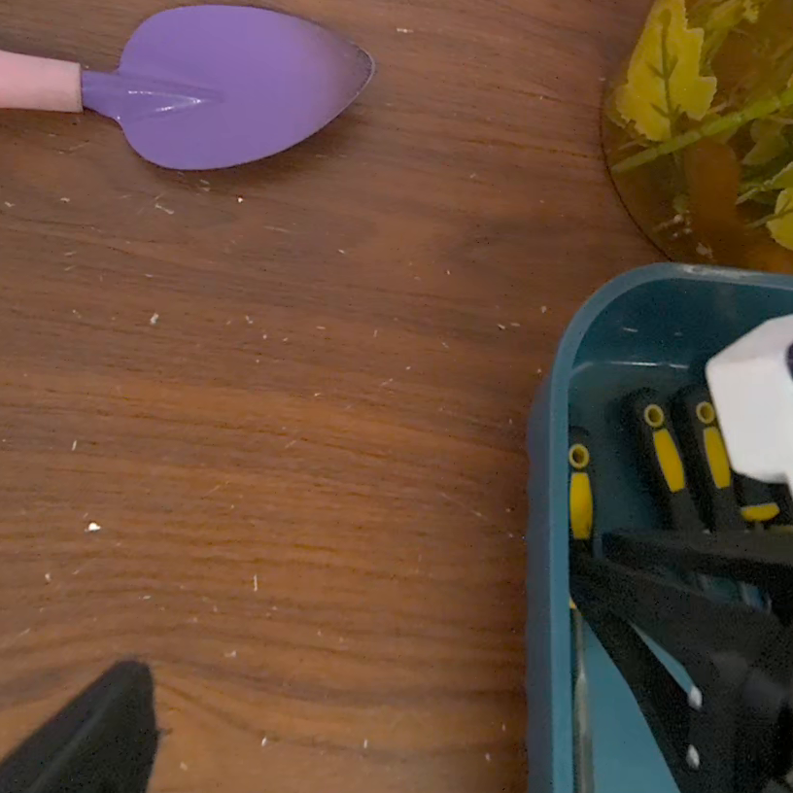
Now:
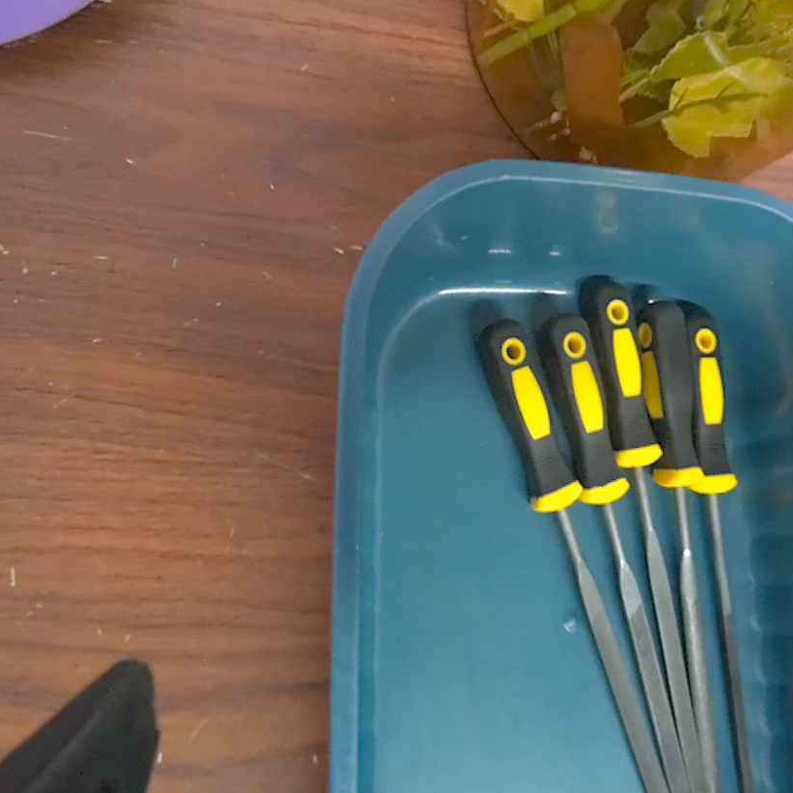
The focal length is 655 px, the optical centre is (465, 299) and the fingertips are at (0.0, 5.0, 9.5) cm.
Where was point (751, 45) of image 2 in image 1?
out of view
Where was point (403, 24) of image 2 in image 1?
[550, 140]
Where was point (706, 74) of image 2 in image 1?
out of view
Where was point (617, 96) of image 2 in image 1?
[733, 202]
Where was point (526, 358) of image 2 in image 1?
[664, 421]
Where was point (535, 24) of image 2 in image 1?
[663, 144]
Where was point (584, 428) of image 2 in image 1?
[714, 484]
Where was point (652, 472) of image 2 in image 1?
[769, 526]
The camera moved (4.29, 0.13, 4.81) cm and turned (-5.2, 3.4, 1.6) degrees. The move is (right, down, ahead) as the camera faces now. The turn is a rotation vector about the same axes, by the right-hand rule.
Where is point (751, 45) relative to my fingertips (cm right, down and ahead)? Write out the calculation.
In image 1: out of view, so can't triangulate
Depth by eye ≈ 18.8 cm
Right of the camera ≈ 8.2 cm
Down from the camera ≈ -6.9 cm
Offset = (right, down, depth) − fingertips = (8.2, -6.9, 18.8) − (0.0, 5.0, 9.5) = (8.2, -11.9, 9.3) cm
Between the fingers? no
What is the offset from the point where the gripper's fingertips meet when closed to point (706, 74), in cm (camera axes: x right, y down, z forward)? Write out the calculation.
In image 1: out of view, so can't triangulate
Depth by eye ≈ 20.5 cm
Right of the camera ≈ 7.5 cm
Down from the camera ≈ -6.6 cm
Offset = (right, down, depth) − fingertips = (7.5, -6.6, 20.5) − (0.0, 5.0, 9.5) = (7.5, -11.6, 11.0) cm
Between the fingers? no
